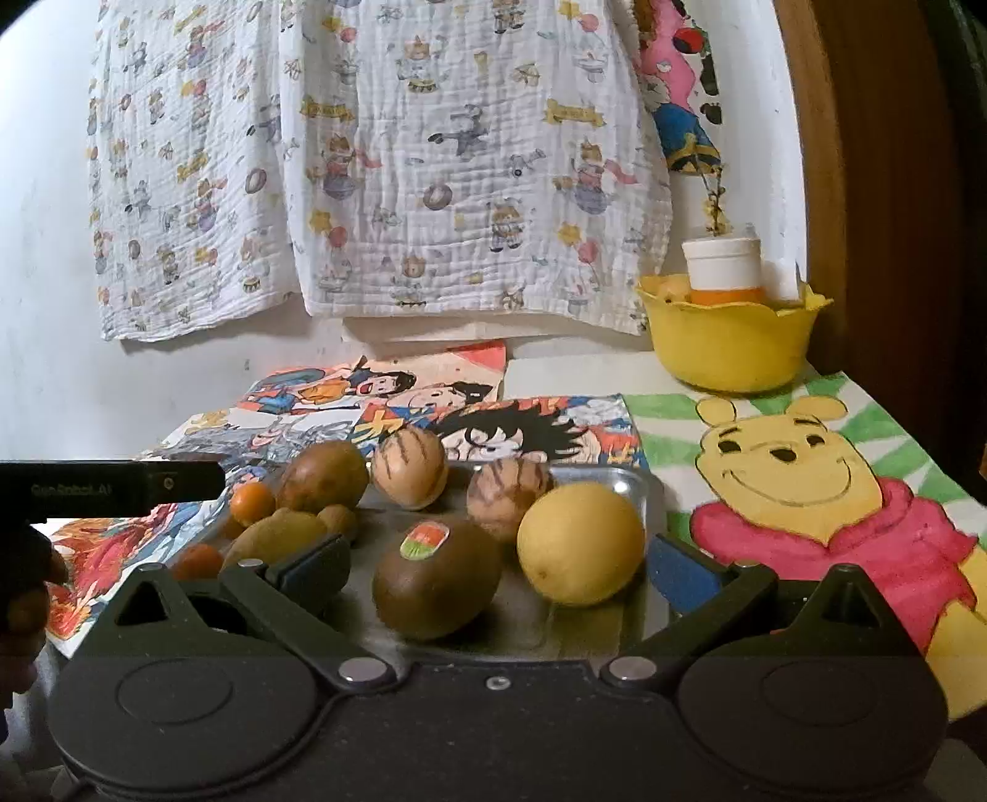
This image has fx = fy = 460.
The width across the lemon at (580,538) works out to 0.056 meters.
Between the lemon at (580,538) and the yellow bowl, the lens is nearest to the lemon.
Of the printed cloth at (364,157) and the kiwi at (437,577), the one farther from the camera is the printed cloth.
